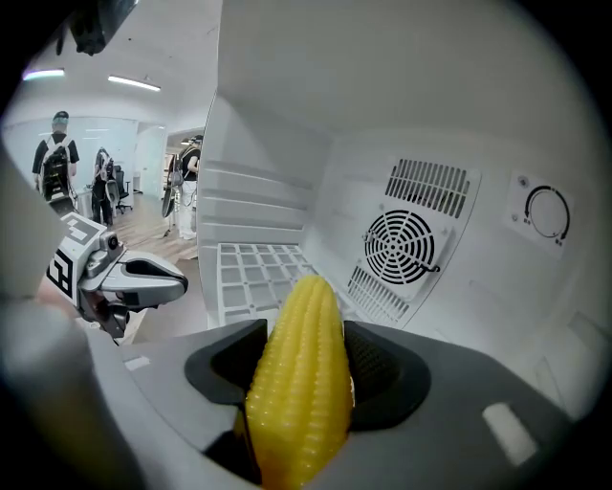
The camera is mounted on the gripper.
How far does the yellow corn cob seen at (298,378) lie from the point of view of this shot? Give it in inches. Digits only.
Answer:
2.6
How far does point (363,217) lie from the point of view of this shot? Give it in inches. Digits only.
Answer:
7.3
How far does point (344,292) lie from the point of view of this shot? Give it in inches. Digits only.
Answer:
8.5
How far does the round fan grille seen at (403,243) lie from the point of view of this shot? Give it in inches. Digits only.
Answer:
5.4
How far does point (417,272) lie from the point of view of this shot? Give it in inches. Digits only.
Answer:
4.9
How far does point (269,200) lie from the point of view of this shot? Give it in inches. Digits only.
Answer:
9.0
